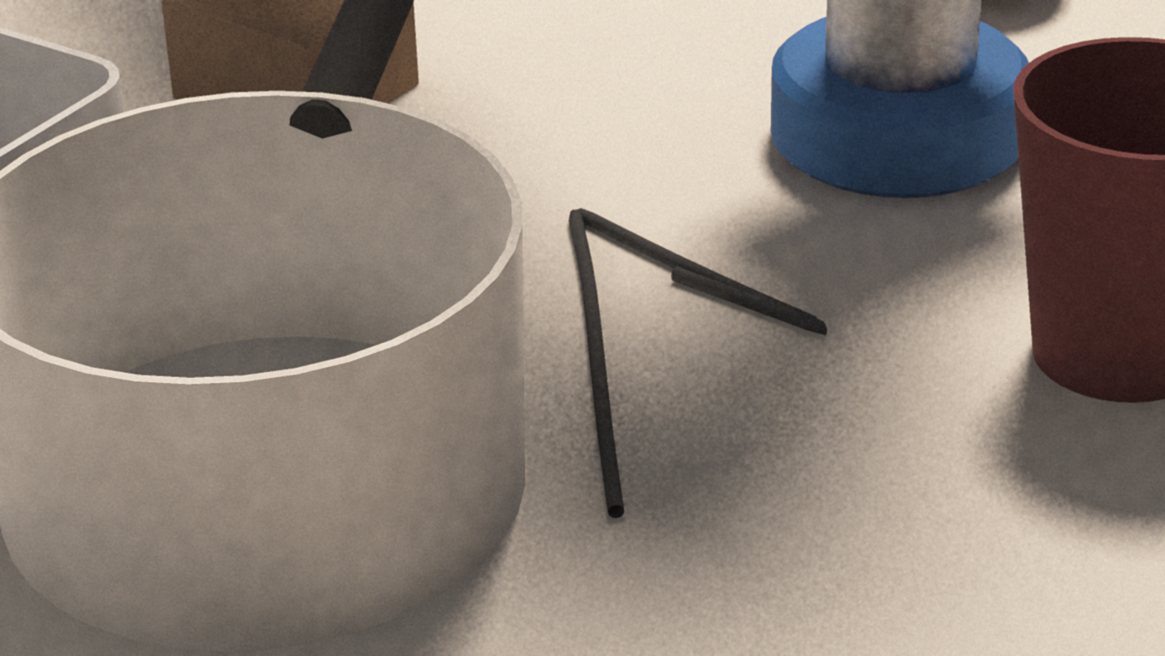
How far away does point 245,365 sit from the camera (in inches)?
34.94

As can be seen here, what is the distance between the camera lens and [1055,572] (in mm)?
790

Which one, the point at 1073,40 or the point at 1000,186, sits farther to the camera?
the point at 1073,40

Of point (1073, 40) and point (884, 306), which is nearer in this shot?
point (884, 306)

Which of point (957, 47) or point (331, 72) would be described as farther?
point (957, 47)

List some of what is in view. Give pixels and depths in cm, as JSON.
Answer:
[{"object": "pot", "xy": [250, 289], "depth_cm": 89.1}]

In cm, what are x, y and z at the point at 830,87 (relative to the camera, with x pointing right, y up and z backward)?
(9.2, 8.9, -97.9)

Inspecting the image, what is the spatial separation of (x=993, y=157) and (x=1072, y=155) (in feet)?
0.544

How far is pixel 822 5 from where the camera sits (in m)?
1.117

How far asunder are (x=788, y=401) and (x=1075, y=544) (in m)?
0.114

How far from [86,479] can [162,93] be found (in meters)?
0.349

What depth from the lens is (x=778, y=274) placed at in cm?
93.6

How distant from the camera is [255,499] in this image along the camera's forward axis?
0.737m

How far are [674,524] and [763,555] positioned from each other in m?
0.031

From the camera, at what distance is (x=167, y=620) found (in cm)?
76.4

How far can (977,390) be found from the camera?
0.872 m

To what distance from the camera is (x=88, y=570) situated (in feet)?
2.512

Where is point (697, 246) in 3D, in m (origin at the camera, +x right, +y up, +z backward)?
(0.042, 0.030, -0.954)
